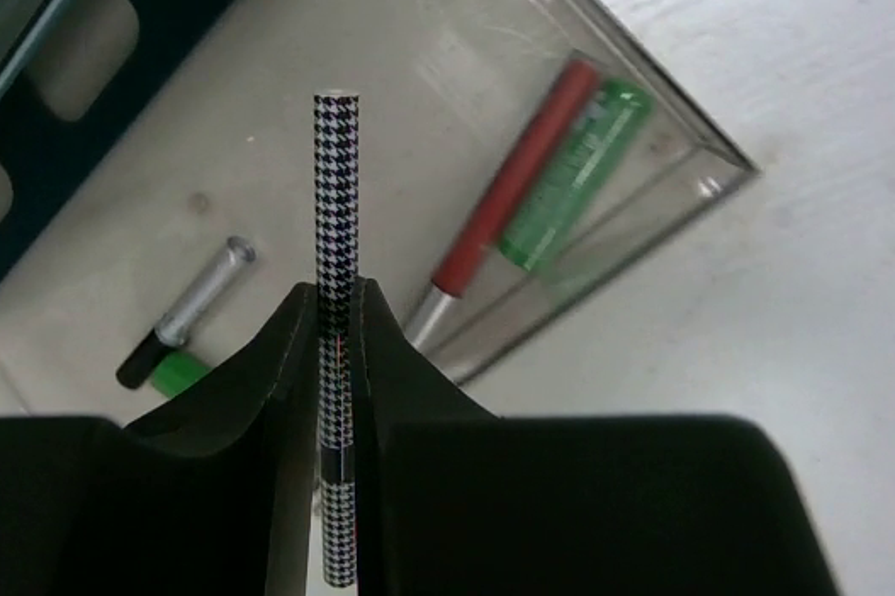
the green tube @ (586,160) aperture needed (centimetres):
1.8
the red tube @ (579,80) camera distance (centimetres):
21.3
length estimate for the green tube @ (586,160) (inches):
2.7
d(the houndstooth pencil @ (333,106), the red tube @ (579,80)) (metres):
0.112
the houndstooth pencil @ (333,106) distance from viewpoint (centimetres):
13.3
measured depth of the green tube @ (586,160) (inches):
8.4
